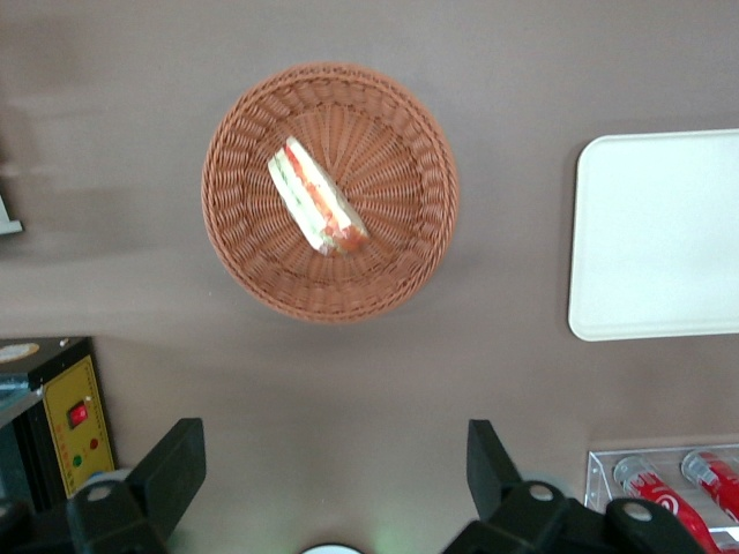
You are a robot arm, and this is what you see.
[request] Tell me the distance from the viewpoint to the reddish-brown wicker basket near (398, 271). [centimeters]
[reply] 55.7 cm.
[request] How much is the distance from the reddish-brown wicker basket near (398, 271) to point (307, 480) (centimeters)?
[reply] 34.9 cm.
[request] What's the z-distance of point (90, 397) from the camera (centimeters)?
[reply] 58.5 cm.
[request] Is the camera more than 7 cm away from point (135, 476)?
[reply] Yep.
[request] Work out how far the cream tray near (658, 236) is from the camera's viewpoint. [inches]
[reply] 22.8 in.
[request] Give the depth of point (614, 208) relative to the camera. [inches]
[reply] 22.4 in.
